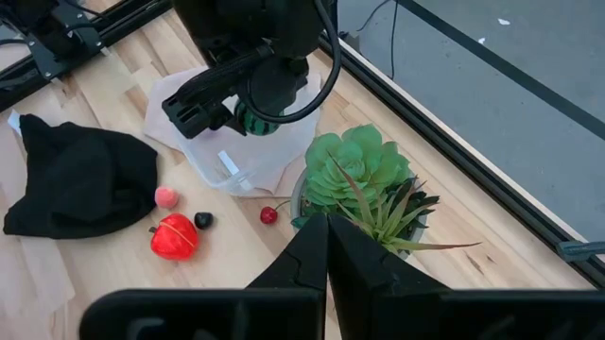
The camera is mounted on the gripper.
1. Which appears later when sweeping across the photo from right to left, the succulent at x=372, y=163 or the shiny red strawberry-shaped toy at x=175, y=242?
the shiny red strawberry-shaped toy
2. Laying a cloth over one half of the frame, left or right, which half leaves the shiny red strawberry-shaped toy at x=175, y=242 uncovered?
right
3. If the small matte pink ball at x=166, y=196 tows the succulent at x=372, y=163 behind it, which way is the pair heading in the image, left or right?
left
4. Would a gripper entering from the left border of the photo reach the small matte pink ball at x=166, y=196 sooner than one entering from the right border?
yes
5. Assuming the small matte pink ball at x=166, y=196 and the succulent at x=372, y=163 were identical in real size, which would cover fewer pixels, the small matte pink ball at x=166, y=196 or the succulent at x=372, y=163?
the small matte pink ball
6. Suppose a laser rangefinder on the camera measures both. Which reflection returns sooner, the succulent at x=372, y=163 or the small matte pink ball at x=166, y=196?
the succulent
